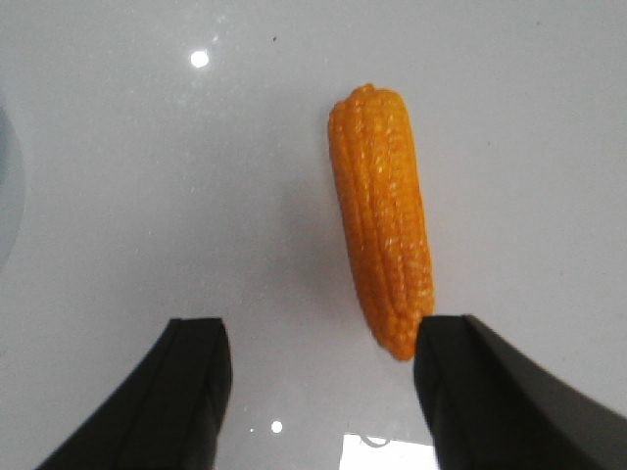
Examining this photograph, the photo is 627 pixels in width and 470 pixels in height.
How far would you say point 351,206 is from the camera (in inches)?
9.52

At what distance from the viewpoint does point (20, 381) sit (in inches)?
10.07

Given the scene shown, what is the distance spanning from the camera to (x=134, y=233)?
273mm

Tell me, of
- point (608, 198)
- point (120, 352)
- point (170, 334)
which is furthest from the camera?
point (608, 198)

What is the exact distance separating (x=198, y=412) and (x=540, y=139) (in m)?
0.271

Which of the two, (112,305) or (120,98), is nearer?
(112,305)

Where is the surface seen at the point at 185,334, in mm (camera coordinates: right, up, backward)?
(-26, -23, -102)

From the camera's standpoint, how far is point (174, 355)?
0.095m

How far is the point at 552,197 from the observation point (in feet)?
0.925

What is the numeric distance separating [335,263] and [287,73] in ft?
0.392

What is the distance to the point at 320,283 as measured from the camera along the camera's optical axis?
269 mm

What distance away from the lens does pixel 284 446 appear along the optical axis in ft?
0.827

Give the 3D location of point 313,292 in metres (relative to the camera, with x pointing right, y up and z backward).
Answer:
(0.002, -0.038, -0.268)

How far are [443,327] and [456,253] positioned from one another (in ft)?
0.580

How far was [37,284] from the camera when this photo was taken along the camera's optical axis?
266mm

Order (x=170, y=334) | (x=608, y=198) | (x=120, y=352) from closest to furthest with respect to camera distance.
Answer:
(x=170, y=334), (x=120, y=352), (x=608, y=198)

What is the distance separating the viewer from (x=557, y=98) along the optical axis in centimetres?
29.4

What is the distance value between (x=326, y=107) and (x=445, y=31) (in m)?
0.090

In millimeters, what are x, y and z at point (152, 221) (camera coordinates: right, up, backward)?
(-90, 1, -274)

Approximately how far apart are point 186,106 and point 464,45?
6.86 inches

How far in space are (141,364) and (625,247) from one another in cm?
28.2

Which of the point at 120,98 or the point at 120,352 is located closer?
the point at 120,352

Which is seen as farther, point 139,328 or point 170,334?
point 139,328
